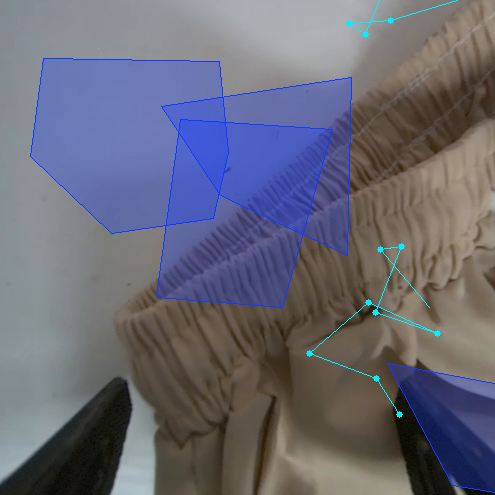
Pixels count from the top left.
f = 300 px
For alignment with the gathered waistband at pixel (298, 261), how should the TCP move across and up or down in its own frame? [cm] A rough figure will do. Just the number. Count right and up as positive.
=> (+1, +4)
